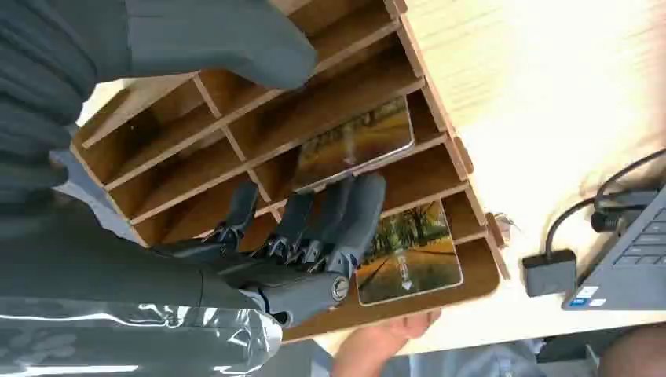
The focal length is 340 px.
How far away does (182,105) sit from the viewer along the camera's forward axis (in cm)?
25.2

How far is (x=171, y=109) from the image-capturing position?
0.26 m

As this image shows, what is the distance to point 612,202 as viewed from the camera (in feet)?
1.00

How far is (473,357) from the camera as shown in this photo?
0.64m

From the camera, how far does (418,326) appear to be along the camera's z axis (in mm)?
360
